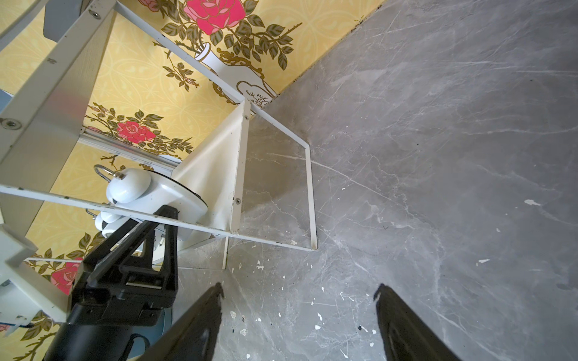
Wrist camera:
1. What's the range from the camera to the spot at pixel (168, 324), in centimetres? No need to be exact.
59
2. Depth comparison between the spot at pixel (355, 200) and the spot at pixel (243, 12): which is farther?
spot at pixel (243, 12)
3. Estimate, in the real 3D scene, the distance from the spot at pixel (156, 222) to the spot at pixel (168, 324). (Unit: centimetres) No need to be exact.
59
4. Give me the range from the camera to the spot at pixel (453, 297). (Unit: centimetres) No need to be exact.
21
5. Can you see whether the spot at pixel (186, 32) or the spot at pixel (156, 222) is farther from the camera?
spot at pixel (186, 32)
